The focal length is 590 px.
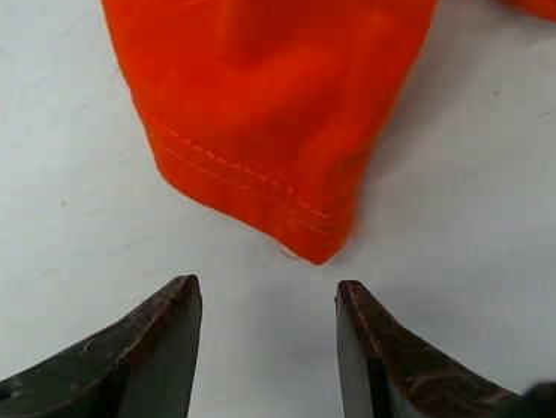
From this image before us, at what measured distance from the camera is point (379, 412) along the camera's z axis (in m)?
0.066

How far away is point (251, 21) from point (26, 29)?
9.5 cm

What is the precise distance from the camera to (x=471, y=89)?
14.6 centimetres

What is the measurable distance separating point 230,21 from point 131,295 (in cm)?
11.5

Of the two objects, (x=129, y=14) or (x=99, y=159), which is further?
(x=99, y=159)

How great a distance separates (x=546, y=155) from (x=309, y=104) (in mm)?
60

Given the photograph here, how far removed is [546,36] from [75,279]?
0.582 feet

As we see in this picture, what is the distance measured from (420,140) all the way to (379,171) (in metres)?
0.014

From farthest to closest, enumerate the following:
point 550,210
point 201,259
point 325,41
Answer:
1. point 201,259
2. point 550,210
3. point 325,41

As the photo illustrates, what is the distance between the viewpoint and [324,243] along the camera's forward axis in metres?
0.158

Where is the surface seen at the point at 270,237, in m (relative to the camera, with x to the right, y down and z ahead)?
(-0.002, 0.009, 0.184)

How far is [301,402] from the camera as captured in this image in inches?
7.98

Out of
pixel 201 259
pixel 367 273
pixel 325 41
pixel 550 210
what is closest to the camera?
pixel 325 41

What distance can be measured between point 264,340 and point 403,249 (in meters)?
0.061

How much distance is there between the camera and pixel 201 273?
7.85 inches

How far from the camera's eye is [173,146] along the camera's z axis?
6.38 inches

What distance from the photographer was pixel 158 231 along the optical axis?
200 millimetres

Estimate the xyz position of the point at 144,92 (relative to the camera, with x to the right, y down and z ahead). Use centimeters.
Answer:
(-3.6, -3.1, 16.0)

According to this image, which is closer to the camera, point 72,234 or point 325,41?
point 325,41

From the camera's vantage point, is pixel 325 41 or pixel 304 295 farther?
pixel 304 295

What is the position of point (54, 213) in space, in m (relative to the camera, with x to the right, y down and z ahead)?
(-0.081, 0.002, 0.215)

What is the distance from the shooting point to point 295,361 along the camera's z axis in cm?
19.7

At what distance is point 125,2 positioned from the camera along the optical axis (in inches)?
6.20
